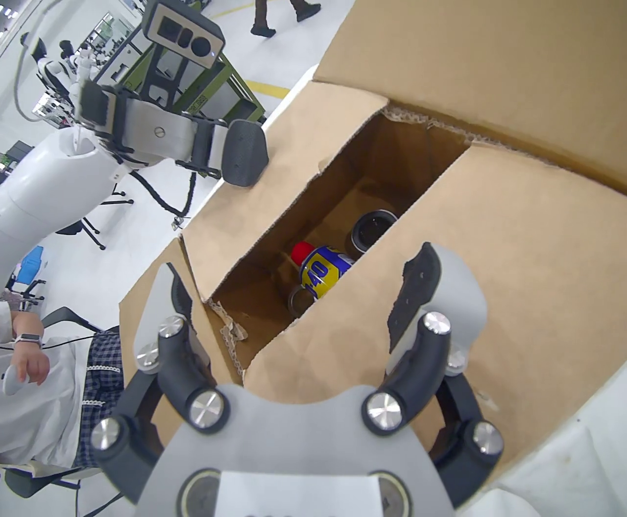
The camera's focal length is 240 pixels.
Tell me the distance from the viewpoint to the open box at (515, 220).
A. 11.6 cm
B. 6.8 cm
A. 11.6 cm
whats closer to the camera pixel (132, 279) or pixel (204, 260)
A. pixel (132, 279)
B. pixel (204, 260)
B. pixel (204, 260)
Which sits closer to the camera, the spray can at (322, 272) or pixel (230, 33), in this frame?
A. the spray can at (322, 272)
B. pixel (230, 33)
A. the spray can at (322, 272)
